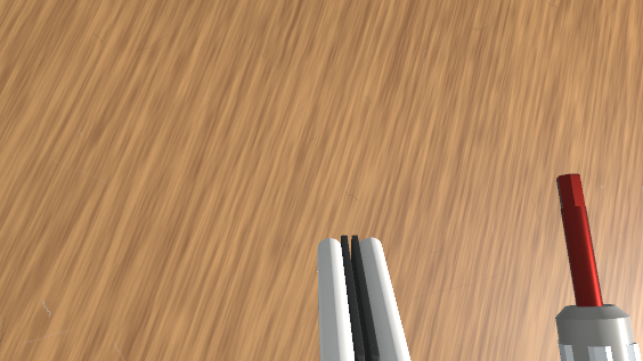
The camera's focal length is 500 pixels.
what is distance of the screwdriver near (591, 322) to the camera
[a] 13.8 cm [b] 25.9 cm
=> a
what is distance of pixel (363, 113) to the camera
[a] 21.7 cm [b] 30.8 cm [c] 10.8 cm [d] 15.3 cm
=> d
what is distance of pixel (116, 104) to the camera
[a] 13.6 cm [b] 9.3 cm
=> a
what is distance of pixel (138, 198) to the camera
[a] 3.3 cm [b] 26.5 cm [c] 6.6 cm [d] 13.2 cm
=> d
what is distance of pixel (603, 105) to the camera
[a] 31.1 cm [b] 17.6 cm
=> b
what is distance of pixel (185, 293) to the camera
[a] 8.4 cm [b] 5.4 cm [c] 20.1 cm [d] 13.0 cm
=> d
